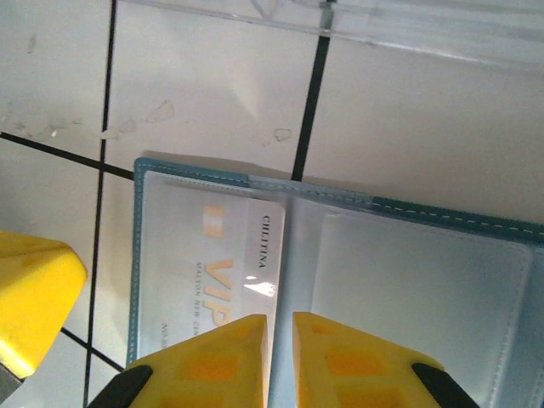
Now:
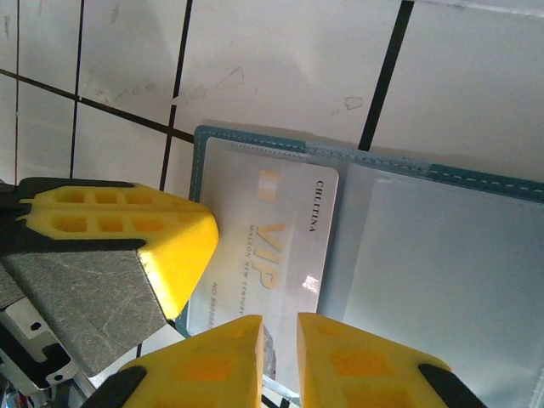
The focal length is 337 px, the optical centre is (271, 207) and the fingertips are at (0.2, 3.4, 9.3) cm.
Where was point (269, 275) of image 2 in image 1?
[221, 314]
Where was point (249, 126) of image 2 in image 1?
[188, 159]
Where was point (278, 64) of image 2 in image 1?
[208, 96]
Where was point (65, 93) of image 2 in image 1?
out of view
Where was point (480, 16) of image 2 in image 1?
[390, 53]
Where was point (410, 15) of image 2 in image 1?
[328, 49]
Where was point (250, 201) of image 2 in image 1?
[195, 237]
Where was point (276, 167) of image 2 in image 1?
[220, 202]
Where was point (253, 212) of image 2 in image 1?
[200, 248]
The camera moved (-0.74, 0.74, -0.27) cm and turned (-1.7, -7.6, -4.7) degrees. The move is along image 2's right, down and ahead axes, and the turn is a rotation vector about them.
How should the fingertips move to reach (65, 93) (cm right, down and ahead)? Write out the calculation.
Match in image 1: out of view, so can't triangulate
Depth by eye ≈ 22.7 cm
Right of the camera ≈ -14.1 cm
Down from the camera ≈ -7.8 cm
From the fingertips = (right, down, depth) - fingertips = (-14.1, -7.8, 22.7) - (0.2, 3.4, 9.3) = (-14.3, -11.2, 13.4) cm
Would the fingertips close on that exact spot? no
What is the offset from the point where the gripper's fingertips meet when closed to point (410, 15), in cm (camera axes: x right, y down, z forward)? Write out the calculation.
Match in image 1: (328, 49)
Lens distortion: small, but the parallax is too slight for a reliable depth
Depth by eye ≈ 9.9 cm
Right of the camera = (x - centre x) · depth / focal length = (410 - 271) · 9.9 / 337 = 4.1 cm
Down from the camera = (y - centre y) · depth / focal length = (15 - 207) · 9.9 / 337 = -5.6 cm
From the fingertips = (right, down, depth) - fingertips = (4.1, -5.6, 9.9) - (0.2, 3.4, 9.3) = (3.9, -9.0, 0.6) cm
Would the fingertips close on that exact spot? no
